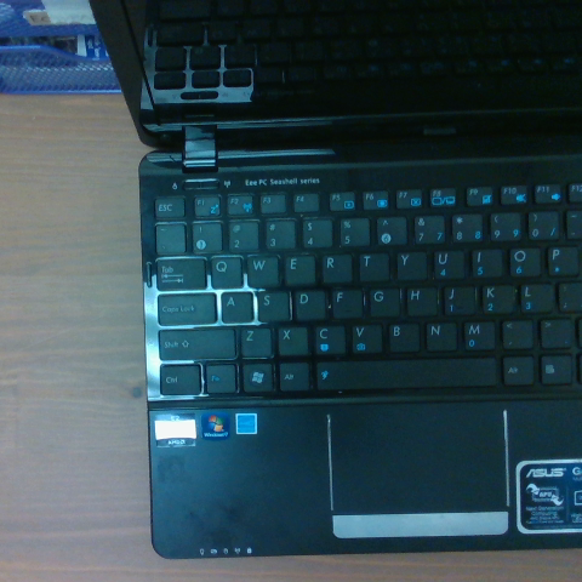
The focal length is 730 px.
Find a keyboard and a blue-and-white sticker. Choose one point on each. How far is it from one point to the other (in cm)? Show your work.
Keyboard: at (378, 291), depth ≈ 30.5 cm
Blue-and-white sticker: at (569, 495), depth ≈ 30.0 cm
Gap in the image plane ≈ 11.2 cm
Depth gap = 30.5 - 30.0 = 0.5 cm
Distance = √(gap in the image plane² + depth gap²) = √(11.2² + 0.5²) = 11.2 cm
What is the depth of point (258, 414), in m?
0.303
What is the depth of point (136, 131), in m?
0.351
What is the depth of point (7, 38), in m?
0.295
